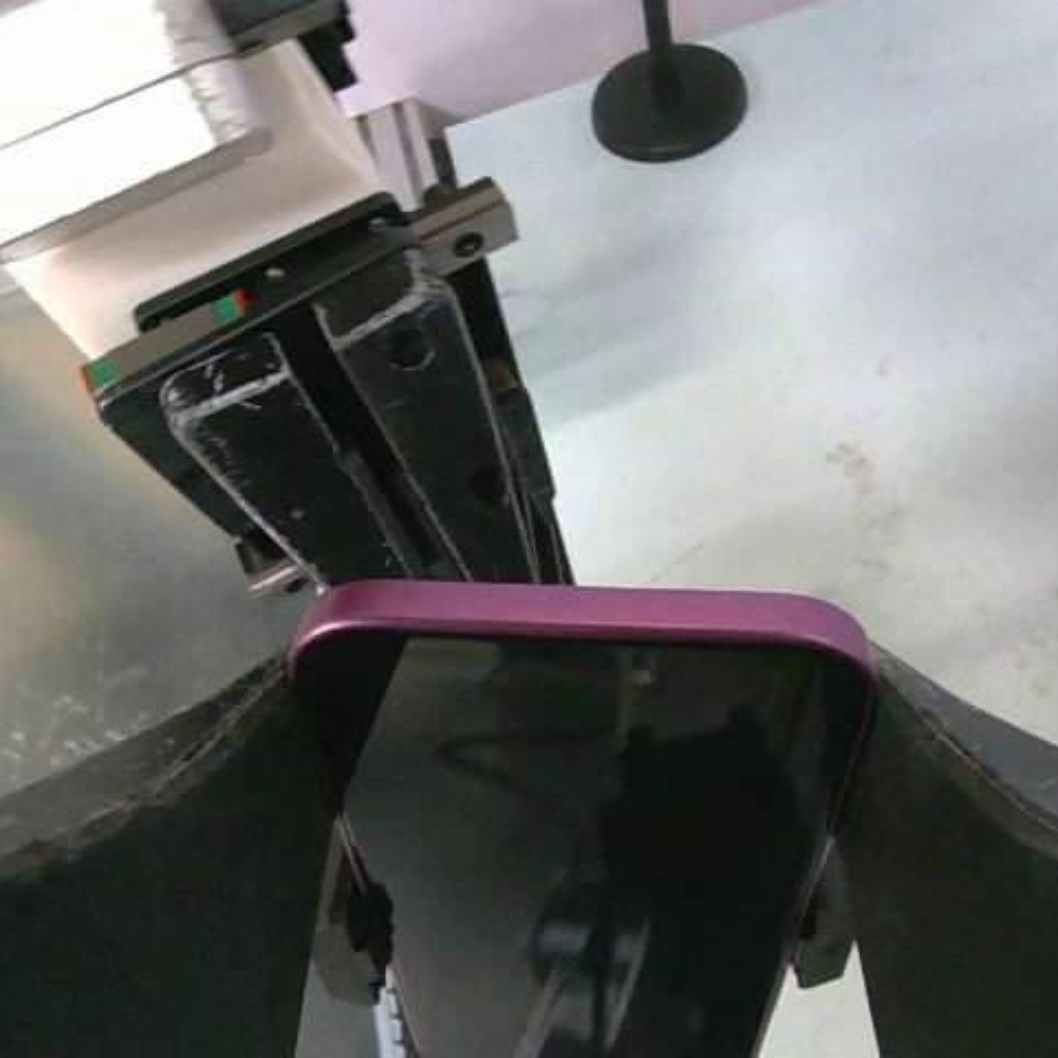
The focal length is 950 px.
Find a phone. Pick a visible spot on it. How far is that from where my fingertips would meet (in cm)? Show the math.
Where the fingertips would meet: pixel (583, 645), depth ≈ 14.9 cm
Phone: pixel (589, 739), depth ≈ 11.6 cm
Ahead = object depth - fingertip depth = 11.6 - 14.9 = -3.3 cm
Right of the fingertips ≈ 0.1 cm
Down from the fingertips ≈ 0.8 cm
Straight-line distance = sqrt(ahead^2 + right^2 + down^2) = sqrt((-3.3)^2 + 0.1^2 + 0.8^2) = 3.4 cm
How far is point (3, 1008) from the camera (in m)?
0.061
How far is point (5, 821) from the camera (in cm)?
7.6
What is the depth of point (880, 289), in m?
0.575
